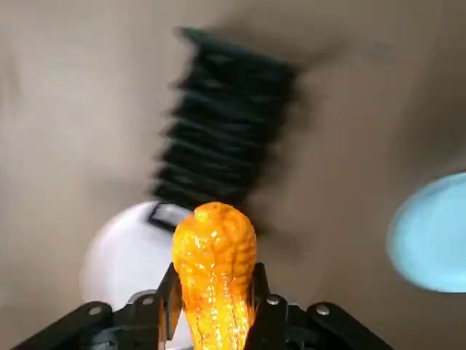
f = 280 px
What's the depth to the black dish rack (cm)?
32.5 centimetres.
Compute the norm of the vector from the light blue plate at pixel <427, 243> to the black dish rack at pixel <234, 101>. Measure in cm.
32.8 centimetres.
